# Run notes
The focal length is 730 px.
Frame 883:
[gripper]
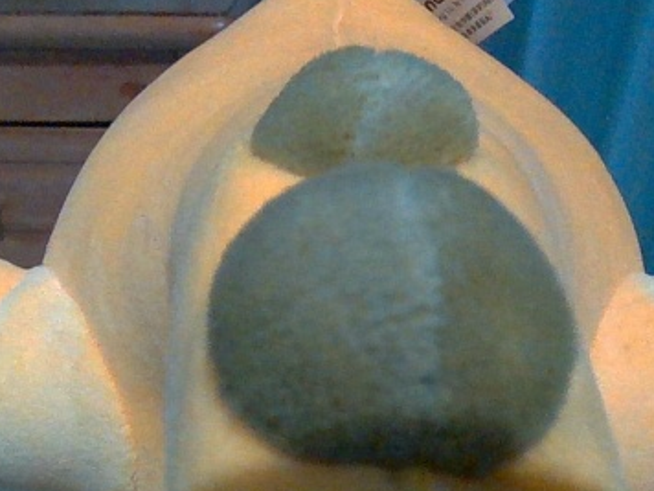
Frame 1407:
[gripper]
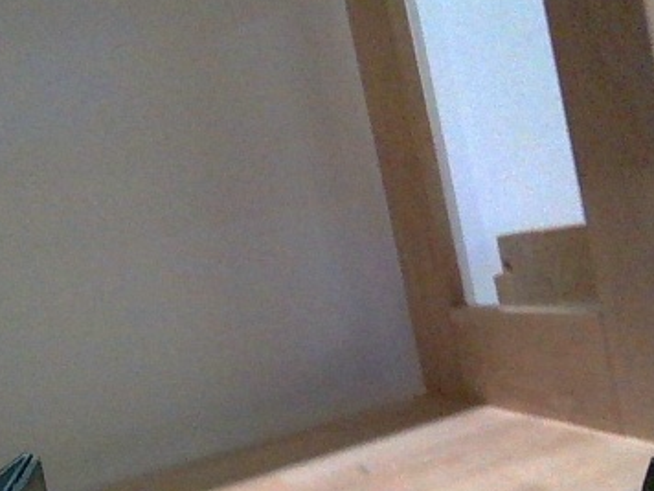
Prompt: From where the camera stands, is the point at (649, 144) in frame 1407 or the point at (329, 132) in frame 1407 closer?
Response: The point at (649, 144) in frame 1407.

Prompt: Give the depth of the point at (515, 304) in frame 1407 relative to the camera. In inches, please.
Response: 20.5 in.

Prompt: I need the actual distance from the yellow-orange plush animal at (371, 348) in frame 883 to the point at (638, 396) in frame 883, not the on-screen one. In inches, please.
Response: 3.4 in.

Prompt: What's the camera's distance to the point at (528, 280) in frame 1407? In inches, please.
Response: 19.8 in.

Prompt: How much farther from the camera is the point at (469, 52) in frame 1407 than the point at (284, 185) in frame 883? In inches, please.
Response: 21.3 in.

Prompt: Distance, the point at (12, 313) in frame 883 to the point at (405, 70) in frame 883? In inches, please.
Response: 3.2 in.

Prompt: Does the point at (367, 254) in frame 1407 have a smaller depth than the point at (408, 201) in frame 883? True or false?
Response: False.

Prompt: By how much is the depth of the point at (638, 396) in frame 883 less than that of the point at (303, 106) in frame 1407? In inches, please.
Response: 19.8 in.

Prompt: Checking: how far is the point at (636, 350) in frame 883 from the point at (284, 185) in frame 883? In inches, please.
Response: 3.2 in.

